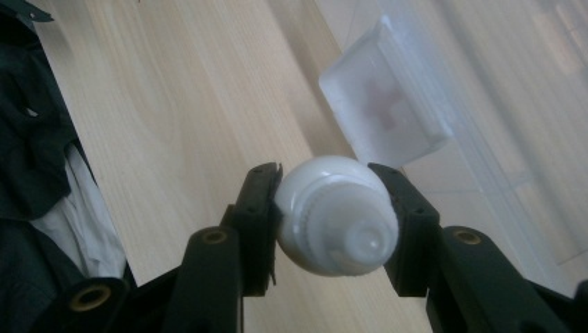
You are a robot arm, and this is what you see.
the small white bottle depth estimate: 2.8 in.
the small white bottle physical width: 1.1 in.
